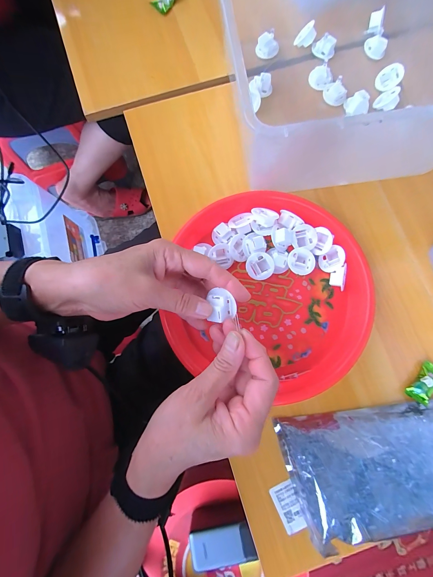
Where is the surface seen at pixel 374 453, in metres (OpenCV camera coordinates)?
(0.161, 0.168, 0.266)

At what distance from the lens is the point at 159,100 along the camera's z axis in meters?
0.377

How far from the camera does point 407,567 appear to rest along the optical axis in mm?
702

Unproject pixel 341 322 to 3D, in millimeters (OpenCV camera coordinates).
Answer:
(148, 40, 310)

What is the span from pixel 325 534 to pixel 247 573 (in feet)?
0.921

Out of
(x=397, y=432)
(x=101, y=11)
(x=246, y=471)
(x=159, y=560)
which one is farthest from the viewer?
(x=101, y=11)

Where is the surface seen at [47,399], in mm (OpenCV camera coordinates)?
(-174, 114, 269)

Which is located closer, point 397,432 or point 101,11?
point 397,432

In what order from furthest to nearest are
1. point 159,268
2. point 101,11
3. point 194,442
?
point 101,11 → point 159,268 → point 194,442

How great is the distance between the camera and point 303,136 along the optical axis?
21.7 cm

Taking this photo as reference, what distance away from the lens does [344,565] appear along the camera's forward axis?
695mm

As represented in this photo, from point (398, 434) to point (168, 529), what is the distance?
38.3cm

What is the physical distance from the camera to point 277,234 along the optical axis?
313mm

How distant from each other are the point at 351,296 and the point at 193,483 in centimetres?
38.4

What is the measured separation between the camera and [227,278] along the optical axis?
0.737 feet

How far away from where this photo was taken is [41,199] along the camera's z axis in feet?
2.065

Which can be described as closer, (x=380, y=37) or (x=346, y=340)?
(x=346, y=340)

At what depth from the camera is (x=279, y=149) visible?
23.3 centimetres

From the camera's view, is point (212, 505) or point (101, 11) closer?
point (212, 505)

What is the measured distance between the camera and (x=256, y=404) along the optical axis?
187mm

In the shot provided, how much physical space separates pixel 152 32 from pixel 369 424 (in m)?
0.743

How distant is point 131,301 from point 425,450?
0.327m

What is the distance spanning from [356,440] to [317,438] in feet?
0.131
